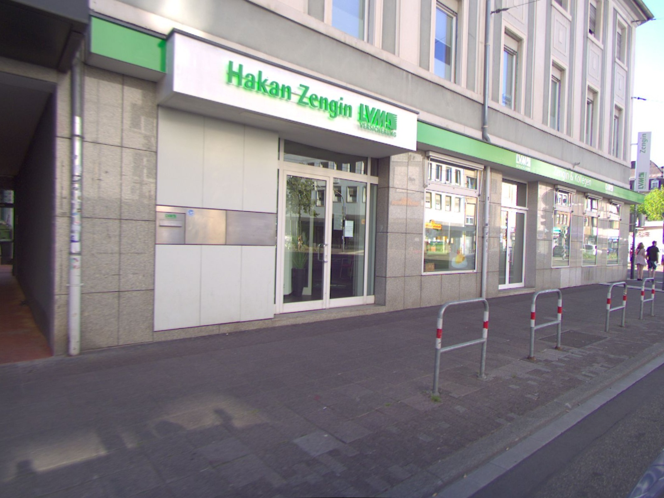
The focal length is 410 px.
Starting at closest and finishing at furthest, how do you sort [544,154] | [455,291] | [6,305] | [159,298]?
1. [159,298]
2. [6,305]
3. [455,291]
4. [544,154]

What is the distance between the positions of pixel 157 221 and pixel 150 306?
1069 mm

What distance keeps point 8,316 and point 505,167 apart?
1094 cm

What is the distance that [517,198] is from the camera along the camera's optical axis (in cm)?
1259

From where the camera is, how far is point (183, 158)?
565 cm

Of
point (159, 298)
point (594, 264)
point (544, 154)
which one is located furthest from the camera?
point (594, 264)

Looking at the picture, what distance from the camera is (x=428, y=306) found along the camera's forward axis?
8.67 metres

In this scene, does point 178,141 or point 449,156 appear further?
point 449,156

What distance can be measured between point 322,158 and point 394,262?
9.38 ft

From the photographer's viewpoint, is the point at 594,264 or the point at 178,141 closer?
the point at 178,141

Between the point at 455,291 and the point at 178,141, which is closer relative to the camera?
the point at 178,141

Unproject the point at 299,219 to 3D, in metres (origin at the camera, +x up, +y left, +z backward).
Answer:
(0.65, 0.75, -9.48)

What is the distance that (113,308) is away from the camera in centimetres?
520

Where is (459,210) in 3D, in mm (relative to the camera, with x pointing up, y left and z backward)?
(958, -3311, -10574)

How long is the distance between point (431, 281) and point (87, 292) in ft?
21.3

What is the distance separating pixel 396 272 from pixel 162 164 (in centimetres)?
479

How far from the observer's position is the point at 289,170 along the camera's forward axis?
7067 mm

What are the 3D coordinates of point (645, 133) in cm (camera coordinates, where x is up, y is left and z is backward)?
(481, -1361, -1734)

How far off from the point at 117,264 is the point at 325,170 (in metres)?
3.77

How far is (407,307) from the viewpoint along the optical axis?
8.42 metres

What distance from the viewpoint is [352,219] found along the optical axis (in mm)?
7985

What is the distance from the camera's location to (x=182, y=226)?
18.6 ft

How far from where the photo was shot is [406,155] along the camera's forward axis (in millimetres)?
8367
